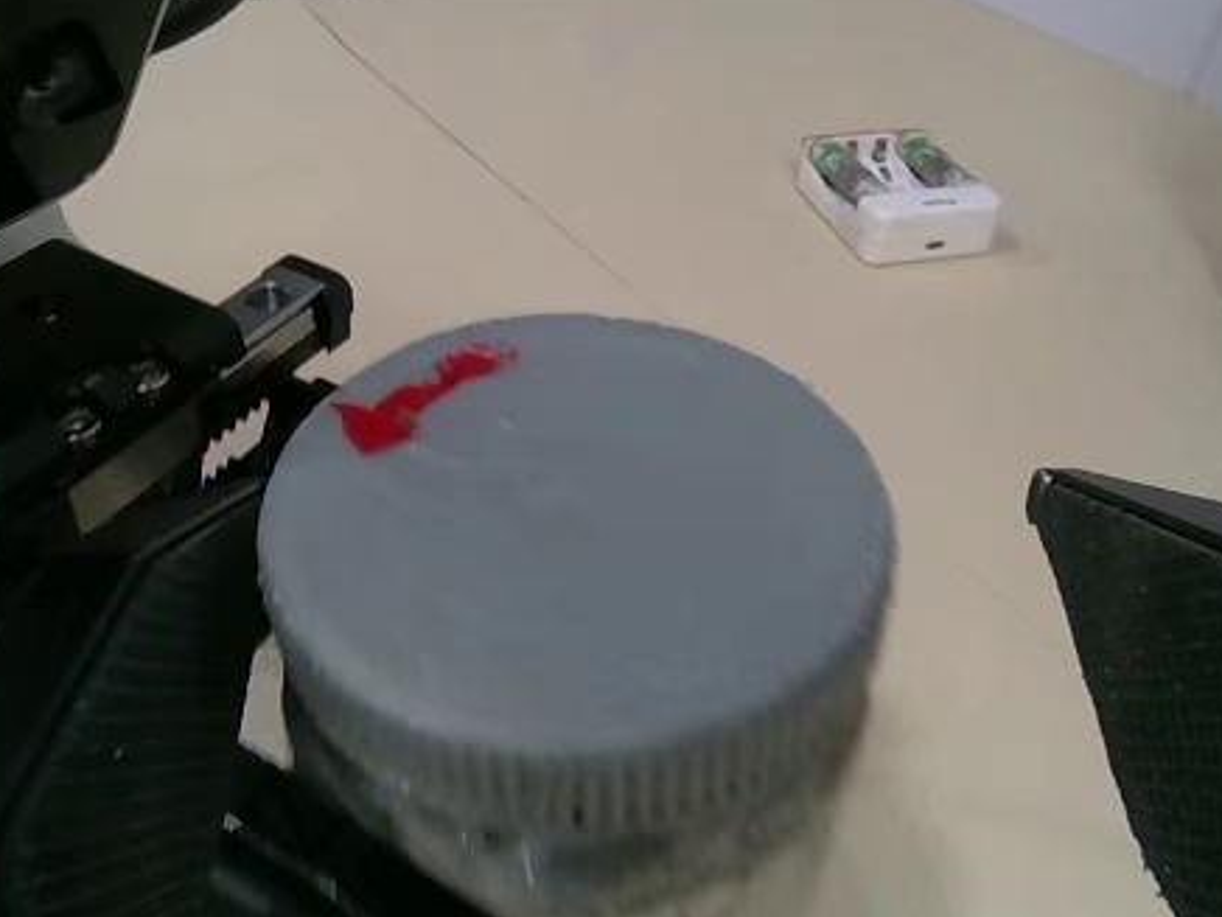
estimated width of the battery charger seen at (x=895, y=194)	7.6 centimetres
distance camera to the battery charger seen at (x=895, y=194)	46.0 centimetres
